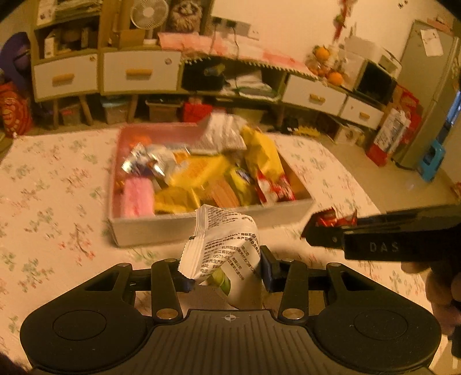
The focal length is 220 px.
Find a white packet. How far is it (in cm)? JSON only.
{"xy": [221, 254], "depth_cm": 11.4}
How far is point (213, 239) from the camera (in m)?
0.122
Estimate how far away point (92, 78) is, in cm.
72.7
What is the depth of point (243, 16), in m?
0.916
